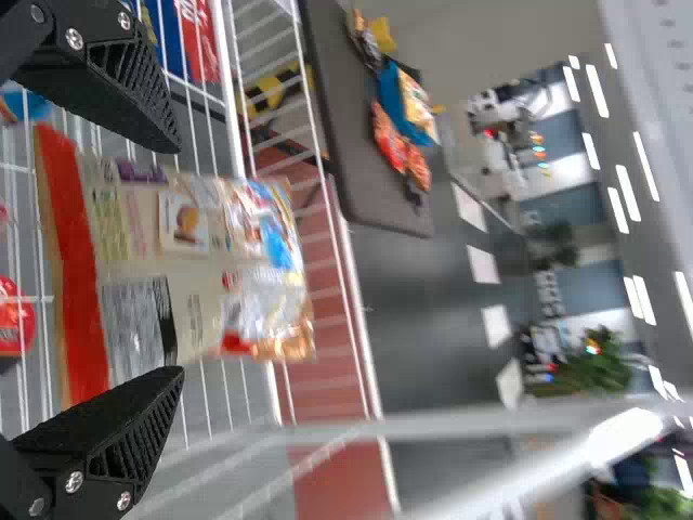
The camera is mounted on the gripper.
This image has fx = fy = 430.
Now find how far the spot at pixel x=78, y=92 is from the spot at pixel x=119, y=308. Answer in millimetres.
152 millimetres
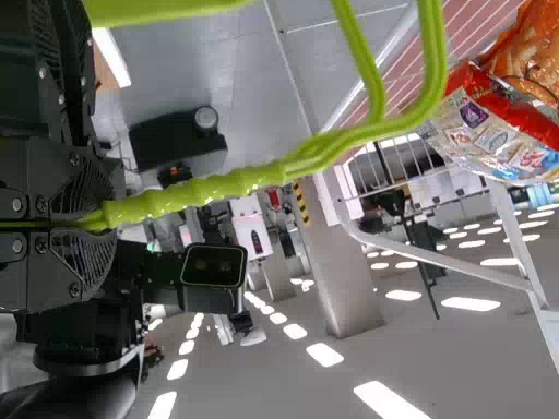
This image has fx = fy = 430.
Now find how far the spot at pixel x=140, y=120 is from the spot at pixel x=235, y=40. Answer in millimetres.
838 millimetres
